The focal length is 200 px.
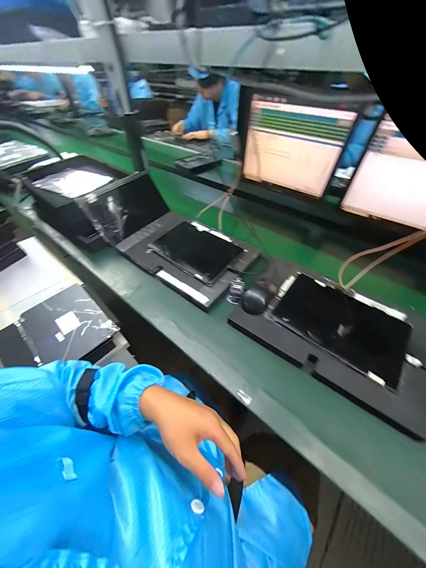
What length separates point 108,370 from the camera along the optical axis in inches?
13.55

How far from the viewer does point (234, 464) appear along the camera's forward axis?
28.2cm

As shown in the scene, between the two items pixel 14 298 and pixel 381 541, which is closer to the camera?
pixel 381 541

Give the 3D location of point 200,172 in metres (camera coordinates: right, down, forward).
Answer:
(-0.070, -0.607, 1.089)

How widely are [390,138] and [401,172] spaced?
0.099 metres

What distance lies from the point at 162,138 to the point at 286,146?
1155 millimetres

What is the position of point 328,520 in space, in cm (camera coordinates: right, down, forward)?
(38.4, 78.4, 66.2)

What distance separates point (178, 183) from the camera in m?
0.999

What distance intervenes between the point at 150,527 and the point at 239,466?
4.97 inches

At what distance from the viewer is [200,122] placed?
1436 millimetres

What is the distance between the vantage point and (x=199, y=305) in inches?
19.75

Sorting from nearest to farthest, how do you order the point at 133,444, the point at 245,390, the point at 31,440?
the point at 31,440, the point at 133,444, the point at 245,390

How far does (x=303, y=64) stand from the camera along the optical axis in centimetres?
36.6

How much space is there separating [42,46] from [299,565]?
1.494m

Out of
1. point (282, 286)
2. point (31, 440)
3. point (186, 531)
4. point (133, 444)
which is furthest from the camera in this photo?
point (282, 286)

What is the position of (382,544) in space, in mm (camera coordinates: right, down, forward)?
(505, 776, 594)

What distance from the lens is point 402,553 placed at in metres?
0.571

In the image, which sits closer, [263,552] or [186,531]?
[186,531]

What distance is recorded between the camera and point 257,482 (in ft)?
1.432

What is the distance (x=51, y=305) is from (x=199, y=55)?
0.689 meters

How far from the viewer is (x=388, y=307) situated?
462 millimetres

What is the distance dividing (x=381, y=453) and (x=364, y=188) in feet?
2.222

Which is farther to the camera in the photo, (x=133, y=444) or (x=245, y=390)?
(x=245, y=390)
